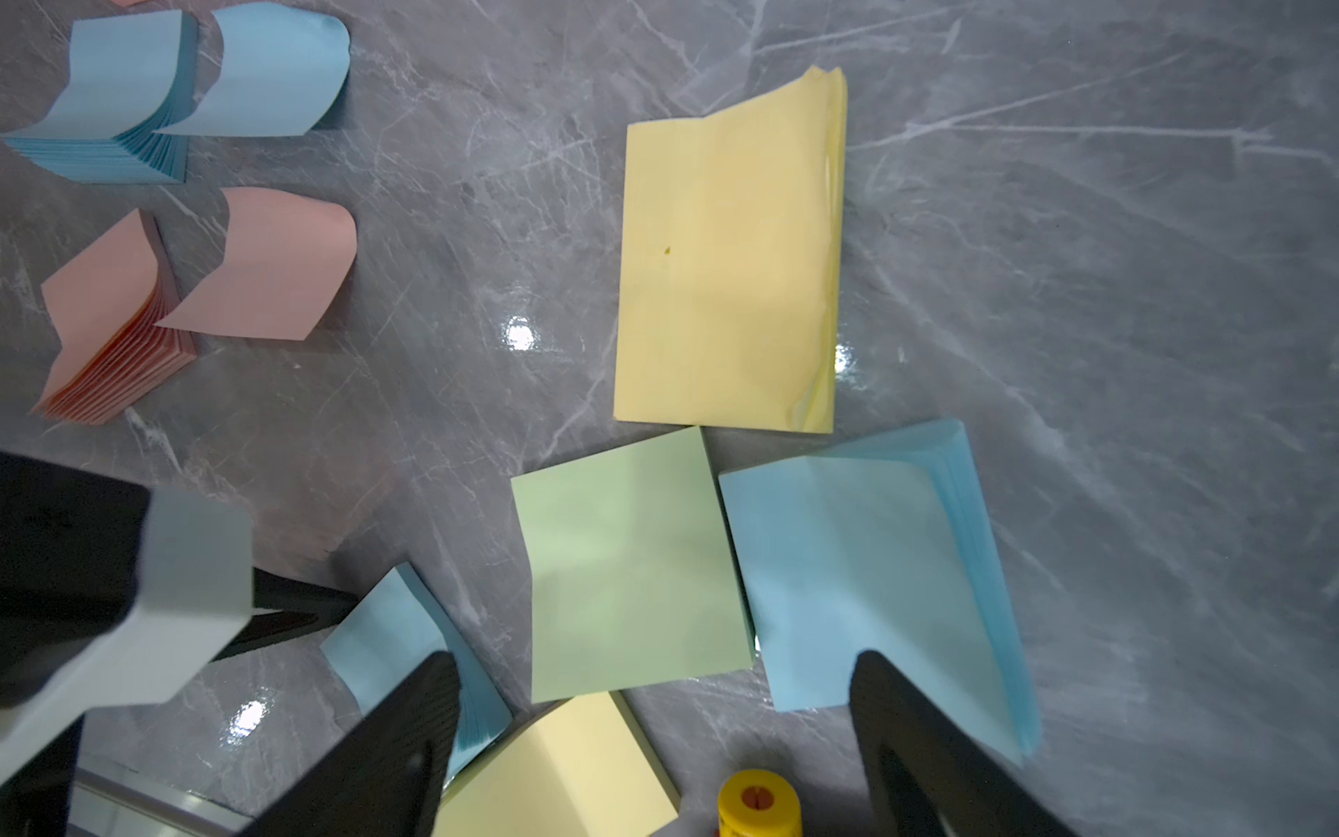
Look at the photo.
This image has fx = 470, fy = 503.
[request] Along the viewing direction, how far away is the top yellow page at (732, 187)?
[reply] 158mm from the camera.
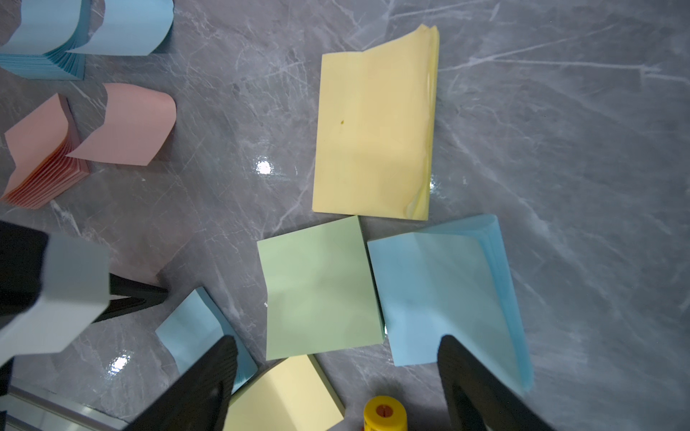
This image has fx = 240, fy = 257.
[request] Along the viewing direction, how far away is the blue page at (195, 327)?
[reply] 192mm from the camera.
